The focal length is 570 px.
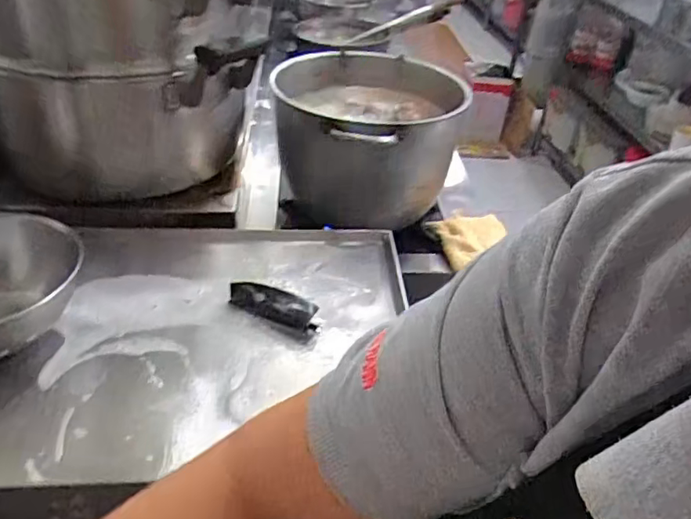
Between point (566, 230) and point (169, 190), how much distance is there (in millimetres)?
736

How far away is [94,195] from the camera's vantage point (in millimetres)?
831

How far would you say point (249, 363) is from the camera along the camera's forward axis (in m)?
0.62

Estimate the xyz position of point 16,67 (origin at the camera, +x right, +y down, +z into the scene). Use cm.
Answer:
(-37.8, -22.1, 65.5)

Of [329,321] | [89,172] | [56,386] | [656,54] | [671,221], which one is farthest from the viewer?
[656,54]

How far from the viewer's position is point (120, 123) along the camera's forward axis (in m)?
0.73

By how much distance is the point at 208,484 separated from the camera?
0.973 ft

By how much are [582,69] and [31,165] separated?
2.34 meters

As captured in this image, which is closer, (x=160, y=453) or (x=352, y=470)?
(x=352, y=470)

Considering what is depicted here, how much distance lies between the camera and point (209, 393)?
1.927 ft

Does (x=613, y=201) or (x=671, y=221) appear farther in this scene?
(x=613, y=201)

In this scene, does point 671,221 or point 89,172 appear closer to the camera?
point 671,221

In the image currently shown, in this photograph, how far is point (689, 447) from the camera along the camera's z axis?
5.72 inches

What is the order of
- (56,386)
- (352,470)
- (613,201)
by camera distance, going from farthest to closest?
(56,386)
(352,470)
(613,201)

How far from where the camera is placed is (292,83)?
101.4 cm

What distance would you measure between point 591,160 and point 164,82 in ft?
6.76

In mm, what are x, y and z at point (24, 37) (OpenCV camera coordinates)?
(-382, -264, 678)

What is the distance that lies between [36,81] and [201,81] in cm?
19.2

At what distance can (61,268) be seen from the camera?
0.69 meters

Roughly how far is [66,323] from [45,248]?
0.10m

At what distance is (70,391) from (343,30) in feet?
4.69

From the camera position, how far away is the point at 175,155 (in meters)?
0.80

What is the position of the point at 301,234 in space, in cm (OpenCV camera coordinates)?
(-6.3, -3.6, 80.7)
